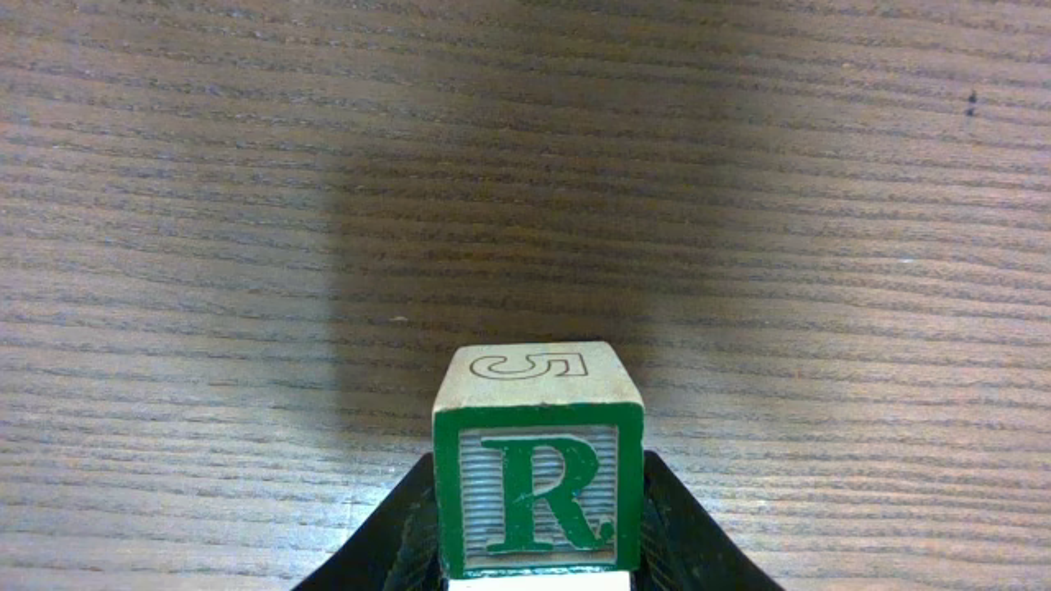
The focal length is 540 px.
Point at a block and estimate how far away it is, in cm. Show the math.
Position in the image: (537, 403)
Edge pixels: (436, 464), (641, 453)
Span in pixels = √((641 - 436)² + (464 - 453)²) = 205 px
Physical span ≈ 2.8 cm
Depth = focal length · physical span / span in pixels = 540 · 2.8 / 205 = 7.4 cm
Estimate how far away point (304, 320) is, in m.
0.100
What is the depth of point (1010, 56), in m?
0.100
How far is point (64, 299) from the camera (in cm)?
9.6
